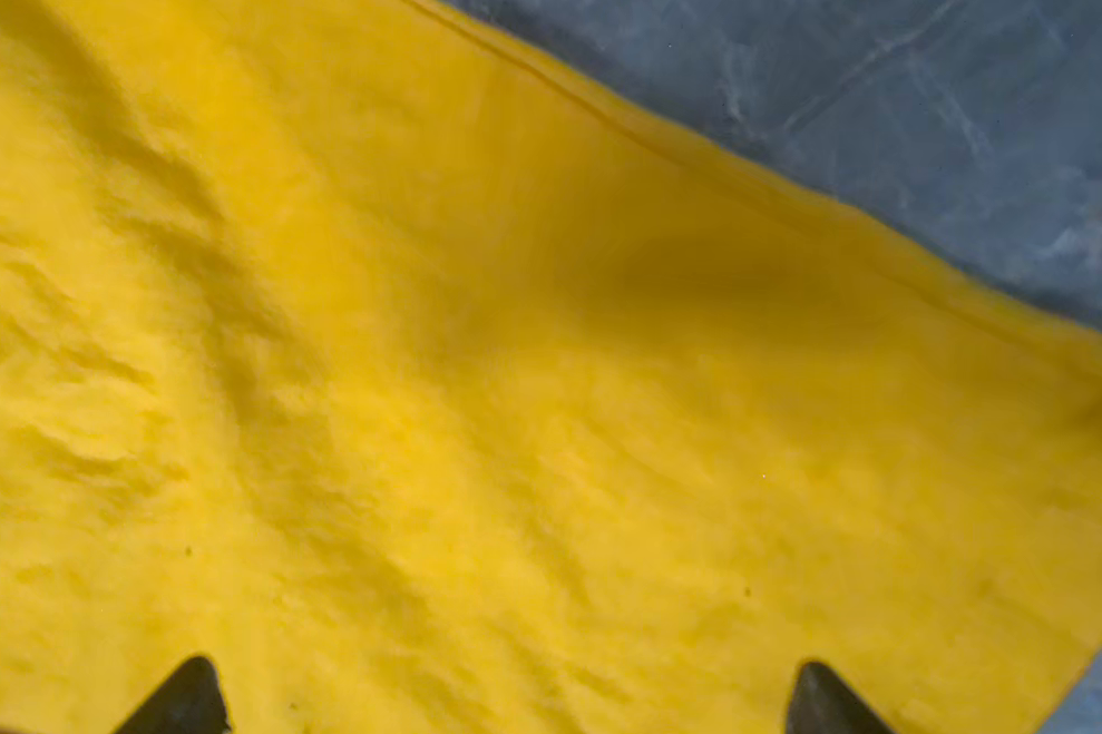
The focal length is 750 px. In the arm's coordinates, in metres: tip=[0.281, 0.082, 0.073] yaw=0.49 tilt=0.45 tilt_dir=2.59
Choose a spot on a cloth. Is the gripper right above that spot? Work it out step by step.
Cloth: pixel (89, 304)
Going straight down, the gripper lands at: (597, 507)
Offset right in the image ~ -0.117 m
Offset up in the image ~ 0.035 m
Image right, in the arm's axes = (cos(yaw), sin(yaw)) = (cos(0.49), sin(0.49)) = (0.882, 0.471)
Image up, in the arm's axes = (-sin(yaw), cos(yaw)) = (-0.471, 0.882)
Move = offset right * image right + offset up * image up = -0.117 * (0.882, 0.471) + 0.035 * (-0.471, 0.882) = (-0.120, -0.024) m
Goal = tip + move = (0.281, 0.082) + (-0.120, -0.024) = (0.161, 0.058) m
Length of the move = sqrt((-0.120)**2 + (-0.024)**2) = 0.122 m
Lined up (within 0.02 m)? 0.122 >= 0.02, so no
